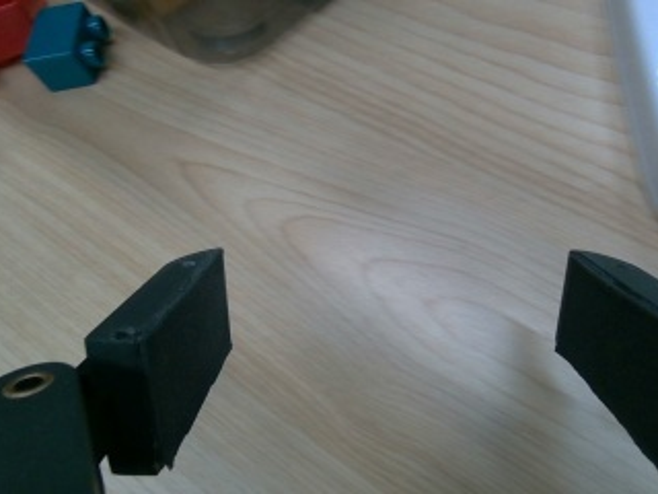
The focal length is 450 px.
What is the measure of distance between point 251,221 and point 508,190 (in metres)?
0.081

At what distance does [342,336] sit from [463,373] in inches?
1.31

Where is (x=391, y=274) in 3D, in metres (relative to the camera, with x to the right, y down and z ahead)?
(0.018, 0.008, 0.128)

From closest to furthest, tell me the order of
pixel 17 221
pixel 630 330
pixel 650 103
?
pixel 630 330, pixel 650 103, pixel 17 221

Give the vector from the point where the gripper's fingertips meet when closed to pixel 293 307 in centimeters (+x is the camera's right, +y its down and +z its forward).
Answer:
(-2.6, 1.1, 1.7)

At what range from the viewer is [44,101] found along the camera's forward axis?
0.186 meters

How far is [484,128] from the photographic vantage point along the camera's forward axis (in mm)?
145

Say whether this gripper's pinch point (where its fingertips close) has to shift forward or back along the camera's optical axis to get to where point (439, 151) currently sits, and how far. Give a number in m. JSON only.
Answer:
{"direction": "forward", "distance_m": 0.033}

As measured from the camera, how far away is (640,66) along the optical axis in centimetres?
13.7

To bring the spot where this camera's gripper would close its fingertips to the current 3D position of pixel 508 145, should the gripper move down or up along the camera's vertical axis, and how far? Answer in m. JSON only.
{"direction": "up", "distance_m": 0.039}

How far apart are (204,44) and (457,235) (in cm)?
12.9

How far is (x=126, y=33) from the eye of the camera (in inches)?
7.73

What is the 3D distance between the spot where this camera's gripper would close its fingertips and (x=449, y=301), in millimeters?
22

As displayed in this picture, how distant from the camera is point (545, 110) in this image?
0.145 meters

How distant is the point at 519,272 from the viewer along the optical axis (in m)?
0.122

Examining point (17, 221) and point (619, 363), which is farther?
point (17, 221)

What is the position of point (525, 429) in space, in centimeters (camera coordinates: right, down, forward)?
(4.7, 4.4, 10.5)

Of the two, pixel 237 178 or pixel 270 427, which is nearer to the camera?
pixel 270 427

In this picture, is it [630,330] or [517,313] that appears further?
[517,313]

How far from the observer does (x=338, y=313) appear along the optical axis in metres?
0.125

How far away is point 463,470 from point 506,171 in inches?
3.41

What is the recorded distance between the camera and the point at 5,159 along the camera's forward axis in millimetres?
174

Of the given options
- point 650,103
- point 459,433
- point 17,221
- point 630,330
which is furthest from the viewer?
point 17,221

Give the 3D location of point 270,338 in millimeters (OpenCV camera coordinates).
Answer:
(-16, 25, 126)

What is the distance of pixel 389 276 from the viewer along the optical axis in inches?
5.03

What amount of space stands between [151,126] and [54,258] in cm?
5.7

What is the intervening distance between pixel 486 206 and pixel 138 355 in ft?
0.345
